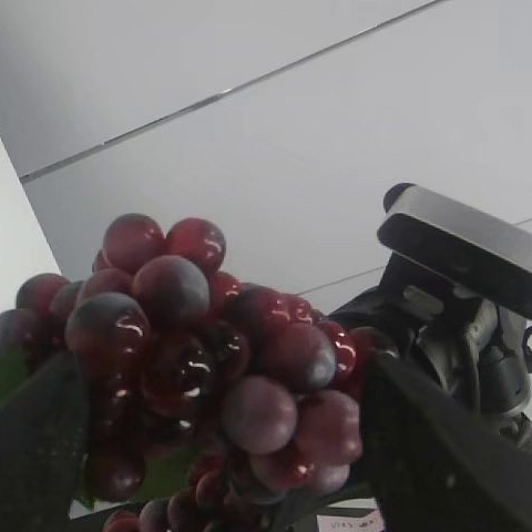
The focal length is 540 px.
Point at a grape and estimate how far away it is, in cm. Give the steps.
Position in the image: (257, 415)
Endpoints: (227, 392), (289, 437)
Apparent size = √((289 - 227)² + (437 - 392)²) = 77 px
True size ≈ 1.9 cm
Depth = focal length · true size / apparent size = 540 · 1.9 / 77 = 13.3 cm
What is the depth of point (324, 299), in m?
0.89
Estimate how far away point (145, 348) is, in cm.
14.1
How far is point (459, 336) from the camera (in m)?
0.25
